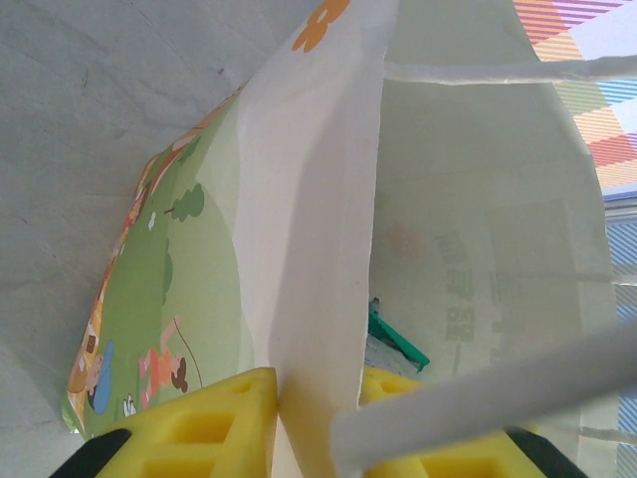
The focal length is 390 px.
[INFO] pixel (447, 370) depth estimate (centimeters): 22.7
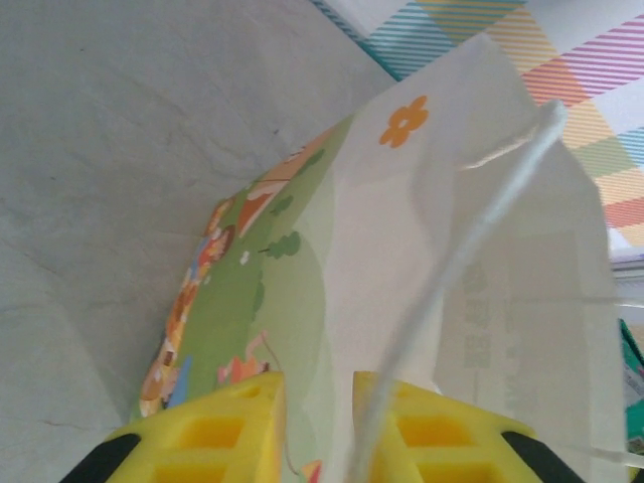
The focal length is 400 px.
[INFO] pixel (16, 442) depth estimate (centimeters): 25.0
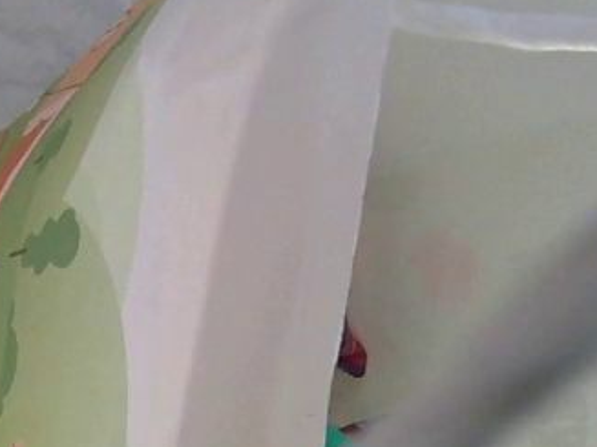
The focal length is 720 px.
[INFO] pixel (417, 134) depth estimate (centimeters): 23.4
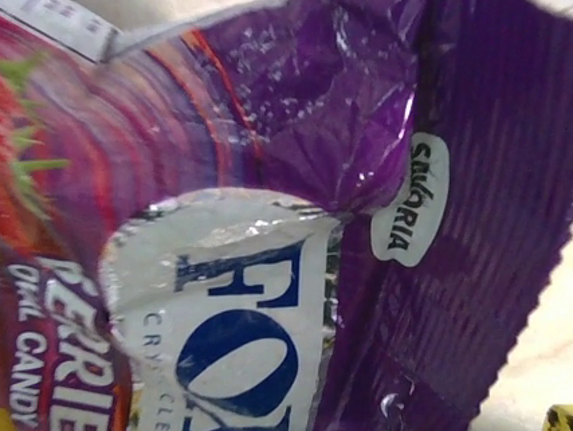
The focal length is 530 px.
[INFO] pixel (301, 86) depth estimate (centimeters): 6.3
